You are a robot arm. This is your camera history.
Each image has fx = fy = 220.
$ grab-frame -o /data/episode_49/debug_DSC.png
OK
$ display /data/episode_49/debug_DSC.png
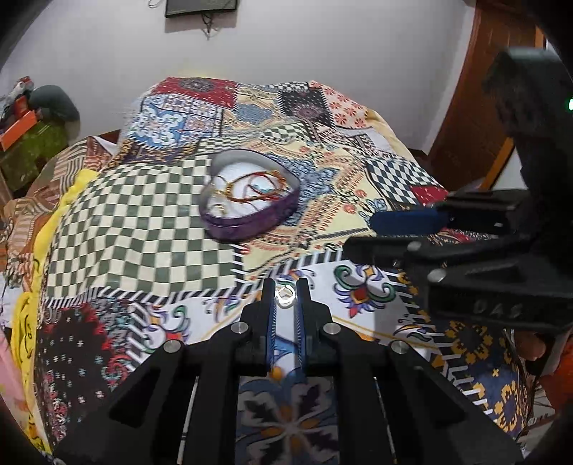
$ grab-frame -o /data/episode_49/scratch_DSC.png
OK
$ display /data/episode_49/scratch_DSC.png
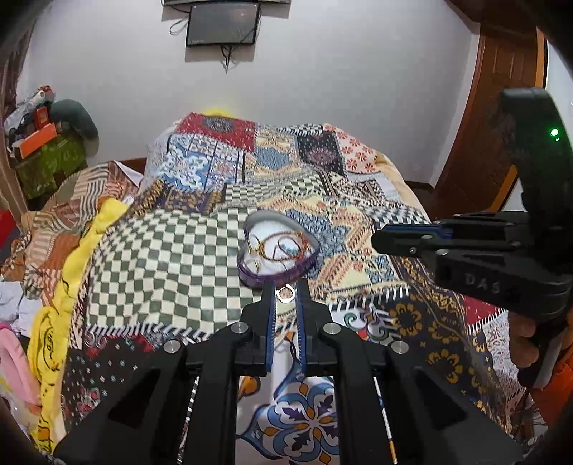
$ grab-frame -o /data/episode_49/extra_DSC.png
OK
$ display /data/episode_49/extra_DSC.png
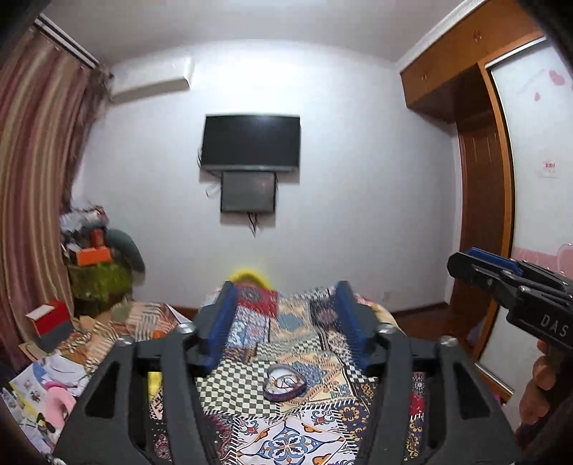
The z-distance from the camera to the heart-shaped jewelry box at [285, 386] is 0.403 m.
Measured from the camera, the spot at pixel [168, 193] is 1.520 m away.
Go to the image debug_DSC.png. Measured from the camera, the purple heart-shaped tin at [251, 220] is 0.188 m away.
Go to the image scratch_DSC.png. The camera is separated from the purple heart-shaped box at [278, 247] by 0.264 m.
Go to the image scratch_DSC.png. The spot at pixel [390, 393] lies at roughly 0.053 m from the camera.
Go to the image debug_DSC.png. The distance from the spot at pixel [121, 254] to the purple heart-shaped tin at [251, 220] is 0.124 m.
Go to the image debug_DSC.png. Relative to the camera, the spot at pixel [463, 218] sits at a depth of 0.111 m.
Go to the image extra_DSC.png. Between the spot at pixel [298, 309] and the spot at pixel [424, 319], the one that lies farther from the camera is the spot at pixel [424, 319].
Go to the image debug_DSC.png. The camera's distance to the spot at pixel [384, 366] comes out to 0.061 m.
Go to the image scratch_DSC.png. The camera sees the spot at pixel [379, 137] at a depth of 1.524 m.
